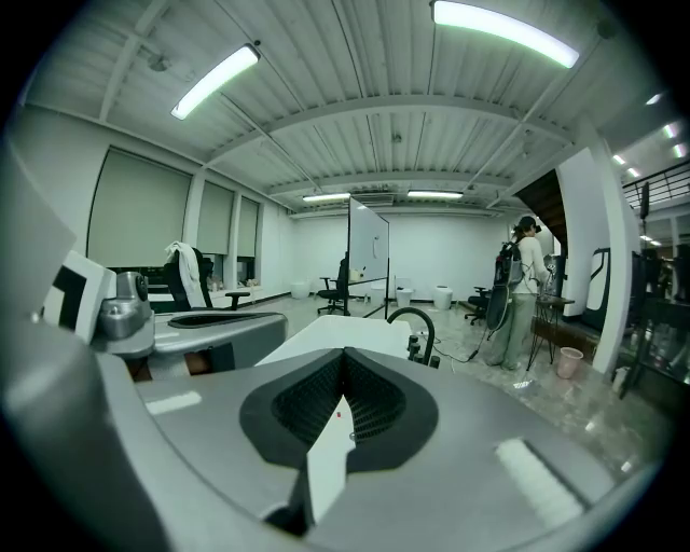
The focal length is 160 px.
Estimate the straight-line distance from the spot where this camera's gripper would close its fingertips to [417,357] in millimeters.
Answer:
663

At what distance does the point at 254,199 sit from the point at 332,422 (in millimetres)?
4385

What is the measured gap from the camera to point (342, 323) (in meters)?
1.350

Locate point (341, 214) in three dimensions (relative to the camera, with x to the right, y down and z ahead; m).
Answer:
(-0.112, -1.644, 4.538)

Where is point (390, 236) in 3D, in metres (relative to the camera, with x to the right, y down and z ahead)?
(1.248, -0.949, 4.329)

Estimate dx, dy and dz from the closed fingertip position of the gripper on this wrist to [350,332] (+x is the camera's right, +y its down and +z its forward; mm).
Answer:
(54, 449, 1184)

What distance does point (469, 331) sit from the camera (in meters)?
2.179

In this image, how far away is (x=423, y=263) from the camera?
412.0cm

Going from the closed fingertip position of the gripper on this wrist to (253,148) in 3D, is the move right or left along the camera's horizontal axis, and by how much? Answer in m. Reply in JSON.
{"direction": "left", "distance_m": 1.465}

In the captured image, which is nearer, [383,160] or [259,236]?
[383,160]

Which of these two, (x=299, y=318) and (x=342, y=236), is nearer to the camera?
(x=299, y=318)

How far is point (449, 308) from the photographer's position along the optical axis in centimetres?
351.8

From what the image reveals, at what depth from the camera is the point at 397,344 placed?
0.916m

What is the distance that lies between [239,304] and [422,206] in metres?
5.012

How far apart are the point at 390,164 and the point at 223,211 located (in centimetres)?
343.8

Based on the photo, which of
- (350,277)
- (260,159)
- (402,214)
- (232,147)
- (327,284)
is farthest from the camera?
(402,214)

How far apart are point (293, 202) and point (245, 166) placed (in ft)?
6.357

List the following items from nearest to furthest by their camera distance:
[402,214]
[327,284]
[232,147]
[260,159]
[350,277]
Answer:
[350,277] < [232,147] < [260,159] < [327,284] < [402,214]

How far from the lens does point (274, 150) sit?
7.225 ft

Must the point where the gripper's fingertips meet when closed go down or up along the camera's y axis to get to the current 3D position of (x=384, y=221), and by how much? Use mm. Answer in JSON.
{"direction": "up", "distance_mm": 790}

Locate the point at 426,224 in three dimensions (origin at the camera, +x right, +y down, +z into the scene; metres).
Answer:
(2.188, -1.254, 4.057)

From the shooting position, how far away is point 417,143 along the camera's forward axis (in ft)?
6.462

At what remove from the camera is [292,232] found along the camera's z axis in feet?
16.127

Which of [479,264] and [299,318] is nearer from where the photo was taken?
[299,318]

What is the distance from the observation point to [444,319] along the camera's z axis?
2.804 metres

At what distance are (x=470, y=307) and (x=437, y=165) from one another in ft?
10.332

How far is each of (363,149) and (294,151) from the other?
113.7 centimetres
